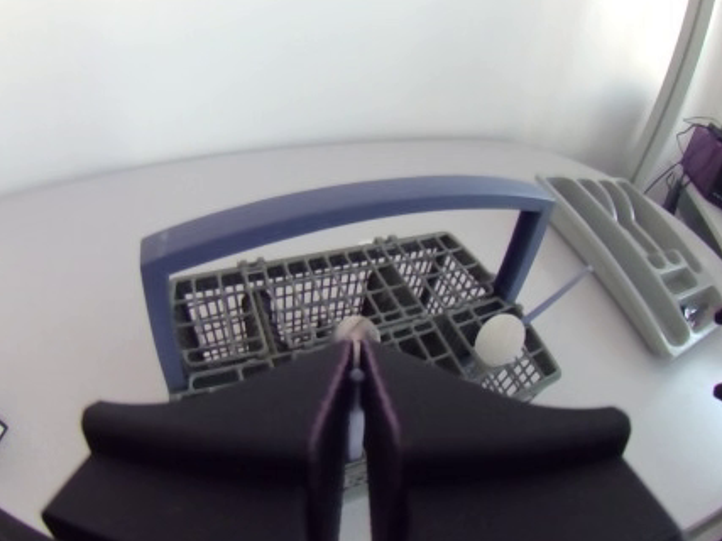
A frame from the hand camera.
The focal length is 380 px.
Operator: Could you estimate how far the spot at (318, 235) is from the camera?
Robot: The spot at (318, 235) sits 465 mm from the camera.
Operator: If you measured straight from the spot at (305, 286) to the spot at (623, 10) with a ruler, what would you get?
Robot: The Euclidean distance from the spot at (305, 286) to the spot at (623, 10) measures 1082 mm.
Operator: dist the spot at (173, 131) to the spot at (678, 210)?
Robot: The spot at (173, 131) and the spot at (678, 210) sit about 1592 mm from each other.
